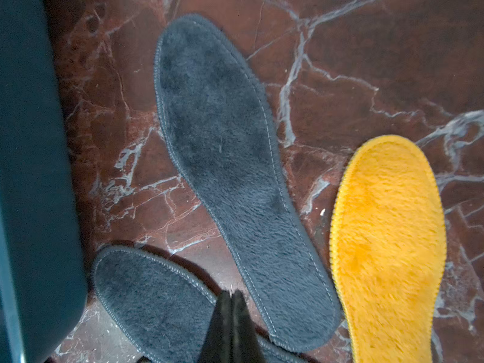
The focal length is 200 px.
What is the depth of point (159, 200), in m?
0.170
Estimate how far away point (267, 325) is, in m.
0.169
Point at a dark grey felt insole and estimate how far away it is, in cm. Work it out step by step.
Position in the image: (159, 304)
Edge pixels: (133, 343), (165, 259)
Apparent size = √((165 − 133)² + (343 − 259)²) = 90 px
Real size ≈ 7.8 cm
Distance from the camera = focal length × real size / apparent size = 200 × 7.8 / 90 = 17.3 cm
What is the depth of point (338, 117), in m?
0.152
